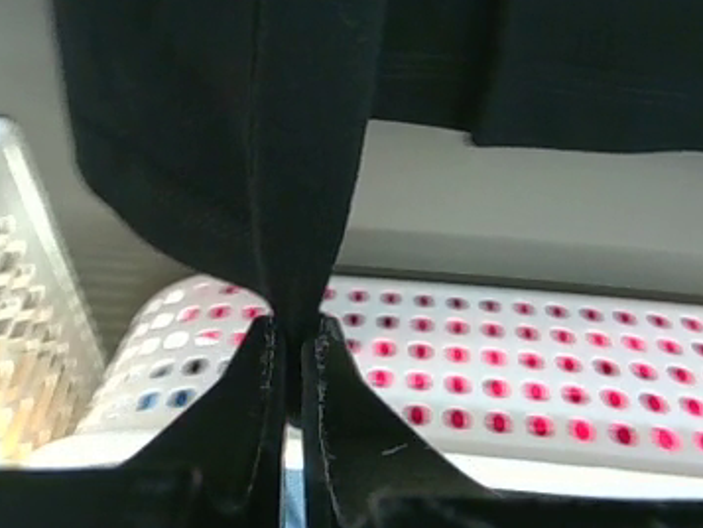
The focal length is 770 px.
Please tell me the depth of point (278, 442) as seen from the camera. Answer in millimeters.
89mm
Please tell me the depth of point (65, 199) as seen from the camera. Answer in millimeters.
265mm
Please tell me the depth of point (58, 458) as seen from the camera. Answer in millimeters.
218mm
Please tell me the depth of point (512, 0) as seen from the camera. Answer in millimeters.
186mm
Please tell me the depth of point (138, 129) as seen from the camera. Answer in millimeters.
221mm
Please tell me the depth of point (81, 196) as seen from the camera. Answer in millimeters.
263mm
